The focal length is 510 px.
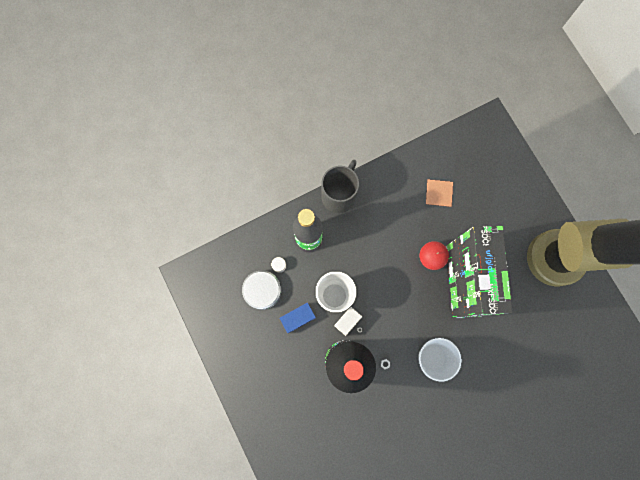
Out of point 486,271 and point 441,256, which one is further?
point 441,256

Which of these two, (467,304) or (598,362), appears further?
(598,362)

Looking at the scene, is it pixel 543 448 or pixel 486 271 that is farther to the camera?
pixel 543 448

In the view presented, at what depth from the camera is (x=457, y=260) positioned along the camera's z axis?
1072 mm

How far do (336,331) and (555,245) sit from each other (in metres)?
0.506

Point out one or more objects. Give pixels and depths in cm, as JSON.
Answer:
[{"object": "cup", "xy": [335, 292], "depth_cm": 114.0}, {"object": "mug", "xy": [340, 188], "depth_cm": 118.4}]

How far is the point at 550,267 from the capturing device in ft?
3.653

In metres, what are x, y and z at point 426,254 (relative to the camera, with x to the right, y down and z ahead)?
(0.233, 0.032, 1.107)

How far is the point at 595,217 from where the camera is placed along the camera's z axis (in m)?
1.832

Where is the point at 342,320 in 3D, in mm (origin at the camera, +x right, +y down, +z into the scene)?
(48, 173, 1089)

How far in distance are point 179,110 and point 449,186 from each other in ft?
3.823

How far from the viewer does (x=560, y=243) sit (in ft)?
3.323

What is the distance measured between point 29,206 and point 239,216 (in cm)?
76.9

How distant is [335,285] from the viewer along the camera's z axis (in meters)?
1.143

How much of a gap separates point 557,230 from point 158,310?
4.269 ft

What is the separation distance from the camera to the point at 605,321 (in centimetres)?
113.0

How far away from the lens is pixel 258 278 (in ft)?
3.659

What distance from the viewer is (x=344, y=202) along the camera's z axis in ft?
3.561
